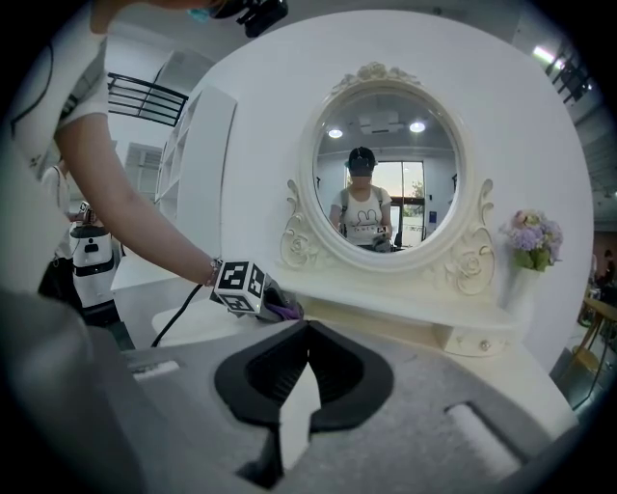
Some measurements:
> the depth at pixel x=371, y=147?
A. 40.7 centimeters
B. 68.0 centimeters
A. 40.7 centimeters
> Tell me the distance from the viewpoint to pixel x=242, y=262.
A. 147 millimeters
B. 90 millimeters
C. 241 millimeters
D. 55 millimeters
C. 241 millimeters
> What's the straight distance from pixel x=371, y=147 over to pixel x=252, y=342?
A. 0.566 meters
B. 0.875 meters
A. 0.566 meters
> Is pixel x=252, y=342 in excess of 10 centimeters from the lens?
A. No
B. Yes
A. No
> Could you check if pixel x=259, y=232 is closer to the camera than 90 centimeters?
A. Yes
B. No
A. Yes
